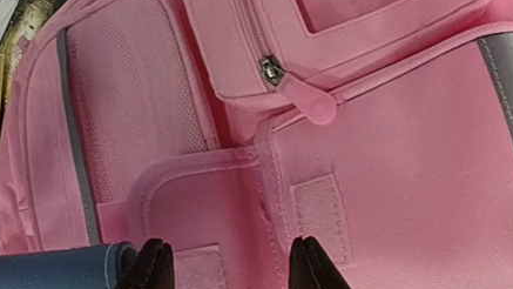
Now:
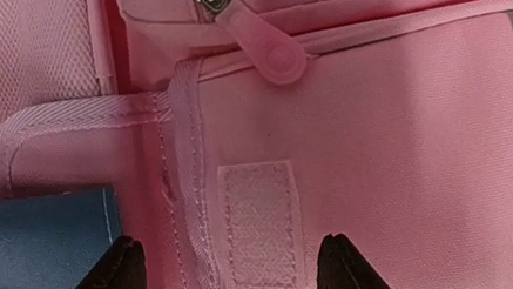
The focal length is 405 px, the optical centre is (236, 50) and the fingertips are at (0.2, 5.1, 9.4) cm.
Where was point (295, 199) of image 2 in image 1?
[339, 200]
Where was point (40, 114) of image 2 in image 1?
[165, 166]
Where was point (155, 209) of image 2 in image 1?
[257, 228]
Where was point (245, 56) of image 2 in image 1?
[299, 111]
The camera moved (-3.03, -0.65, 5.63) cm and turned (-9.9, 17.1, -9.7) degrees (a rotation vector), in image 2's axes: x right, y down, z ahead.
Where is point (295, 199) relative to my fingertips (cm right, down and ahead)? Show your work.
Same point in image 1: (339, 200)
Lens distortion: noticeable, but triangulation still works here
With the camera's turn undone = (339, 200) rotated by (9.9, -17.1, 9.7) degrees = (195, 126)
Shift in x = 195 − 295 = -100 px
Pixels from centre = 195 − 236 = -41 px
Depth = (focal length × move right − pixels from centre × move ahead) ÷ shift = (405 × (-3.03) − (-41) × 5.63) ÷ (-100) = (-1227.15 − (-230.83)) ÷ (-100) = -996.32 ÷ (-100) = 10.0 cm
Right of the camera ≈ 1.6 cm
Down from the camera ≈ 3.9 cm
Offset = (right, down, depth) − fingertips = (1.6, 3.9, 10.0) − (0.2, 5.1, 9.4) = (1.4, -1.2, 0.6) cm
Between the fingers? maybe
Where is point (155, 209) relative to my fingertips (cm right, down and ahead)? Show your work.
Same point in image 1: (257, 228)
Lens distortion: noticeable, but triangulation still works here
With the camera's turn undone = (257, 228) rotated by (9.9, -17.1, 9.7) degrees = (112, 145)
Shift in y = 145 − 209 = -64 px
Pixels from centre = 145 − 50 = 95 px
Depth = (focal length × move down − pixels from centre × move ahead) ÷ shift = (405 × (-0.65) − 95 × 5.63) ÷ (-64) = (-263.25 − 534.85) ÷ (-64) = -798.1 ÷ (-64) = 12.5 cm
Right of the camera ≈ -2.7 cm
Down from the camera ≈ 5.3 cm
Offset = (right, down, depth) − fingertips = (-2.7, 5.3, 12.5) − (0.2, 5.1, 9.4) = (-2.9, 0.2, 3.1) cm
Between the fingers? no
